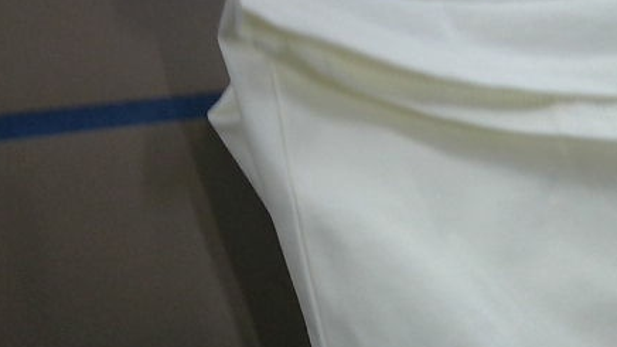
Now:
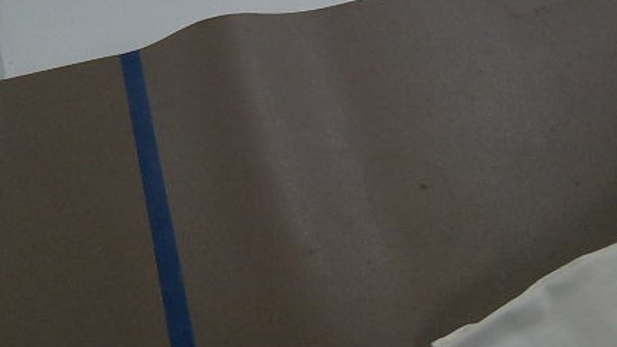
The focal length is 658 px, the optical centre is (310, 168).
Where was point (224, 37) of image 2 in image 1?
out of view
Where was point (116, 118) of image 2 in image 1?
out of view
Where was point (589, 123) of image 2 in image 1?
out of view
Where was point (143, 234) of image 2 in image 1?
out of view
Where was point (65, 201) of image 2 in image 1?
out of view
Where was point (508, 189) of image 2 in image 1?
out of view
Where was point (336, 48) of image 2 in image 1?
out of view
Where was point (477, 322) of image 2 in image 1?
out of view
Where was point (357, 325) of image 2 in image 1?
out of view
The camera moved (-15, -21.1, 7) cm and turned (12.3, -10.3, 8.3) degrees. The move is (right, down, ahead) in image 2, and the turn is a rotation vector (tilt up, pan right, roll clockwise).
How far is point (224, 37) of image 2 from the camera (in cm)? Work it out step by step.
Same point in image 1: out of view, so can't triangulate
Estimated depth ≈ 34.7 cm
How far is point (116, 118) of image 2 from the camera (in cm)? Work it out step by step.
Same point in image 1: out of view, so can't triangulate
Estimated depth ≈ 32.7 cm
